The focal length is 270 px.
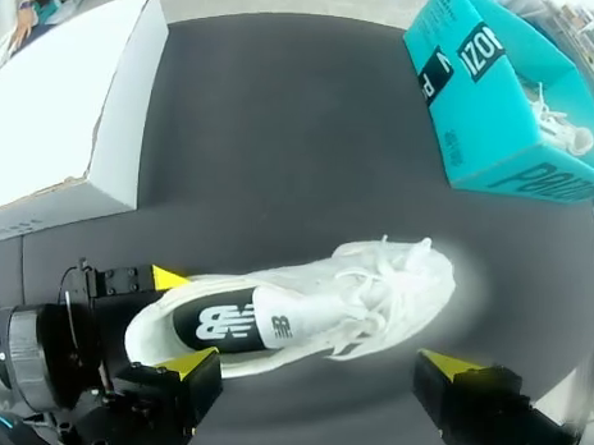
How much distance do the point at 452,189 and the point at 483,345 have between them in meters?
0.220

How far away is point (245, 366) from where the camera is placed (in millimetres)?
169

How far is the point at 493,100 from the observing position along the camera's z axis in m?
0.206

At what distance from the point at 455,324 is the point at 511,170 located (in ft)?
0.657

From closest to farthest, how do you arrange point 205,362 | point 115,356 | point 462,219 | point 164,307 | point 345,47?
point 205,362
point 164,307
point 115,356
point 462,219
point 345,47

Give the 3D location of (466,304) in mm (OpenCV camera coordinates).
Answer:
(216, 101, 283)

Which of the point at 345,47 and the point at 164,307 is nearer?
the point at 164,307

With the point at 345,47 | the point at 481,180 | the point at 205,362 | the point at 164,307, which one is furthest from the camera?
the point at 345,47

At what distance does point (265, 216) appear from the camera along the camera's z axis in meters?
0.275

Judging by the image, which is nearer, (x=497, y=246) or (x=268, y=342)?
(x=268, y=342)

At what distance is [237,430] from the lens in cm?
22.7

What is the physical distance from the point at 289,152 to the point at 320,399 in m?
0.271

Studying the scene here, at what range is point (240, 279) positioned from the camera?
7.29 inches

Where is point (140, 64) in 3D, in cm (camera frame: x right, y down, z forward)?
(-18.7, -19.2, 24.0)

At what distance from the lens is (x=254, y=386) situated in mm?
240

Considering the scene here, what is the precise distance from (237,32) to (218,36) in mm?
28

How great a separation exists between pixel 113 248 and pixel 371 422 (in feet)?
1.174

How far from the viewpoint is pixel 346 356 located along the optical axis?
0.236 metres

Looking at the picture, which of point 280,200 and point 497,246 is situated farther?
point 497,246

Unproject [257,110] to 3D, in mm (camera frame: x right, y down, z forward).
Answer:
(-47, -132, 297)

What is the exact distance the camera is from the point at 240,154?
284 millimetres

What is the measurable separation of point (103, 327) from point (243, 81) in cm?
33.4

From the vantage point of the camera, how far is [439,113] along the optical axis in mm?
305
